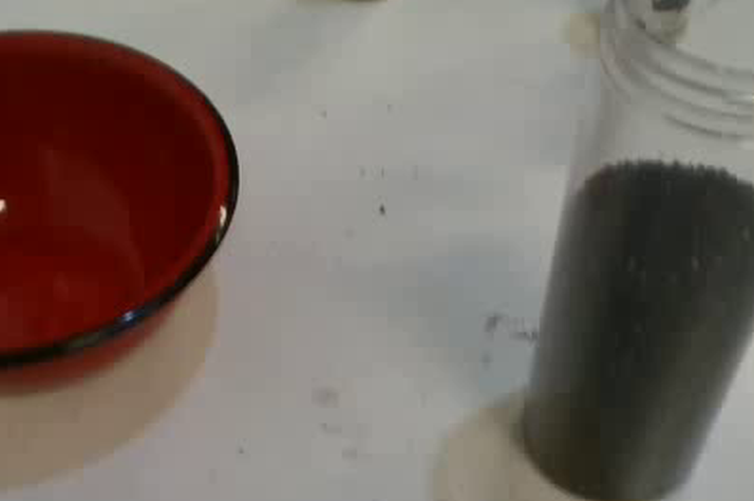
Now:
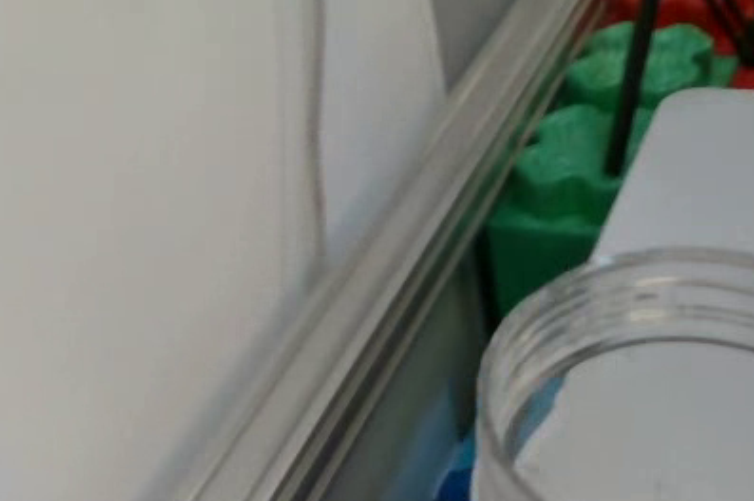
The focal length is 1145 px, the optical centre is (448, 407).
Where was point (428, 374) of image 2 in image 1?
out of view
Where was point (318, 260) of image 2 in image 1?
out of view
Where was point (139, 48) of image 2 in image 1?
out of view
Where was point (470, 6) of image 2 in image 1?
out of view
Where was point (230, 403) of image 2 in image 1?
out of view
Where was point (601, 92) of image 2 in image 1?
out of view
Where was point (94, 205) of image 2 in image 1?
out of view
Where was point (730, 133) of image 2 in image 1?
out of view
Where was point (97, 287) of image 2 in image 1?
out of view
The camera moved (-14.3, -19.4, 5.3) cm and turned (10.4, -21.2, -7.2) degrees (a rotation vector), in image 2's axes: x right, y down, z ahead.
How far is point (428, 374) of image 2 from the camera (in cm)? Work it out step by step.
Match in image 1: out of view, so can't triangulate
Depth by eye: about 111.8 cm
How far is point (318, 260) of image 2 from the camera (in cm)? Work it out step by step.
Match in image 1: out of view, so can't triangulate
Depth by eye: about 84.1 cm
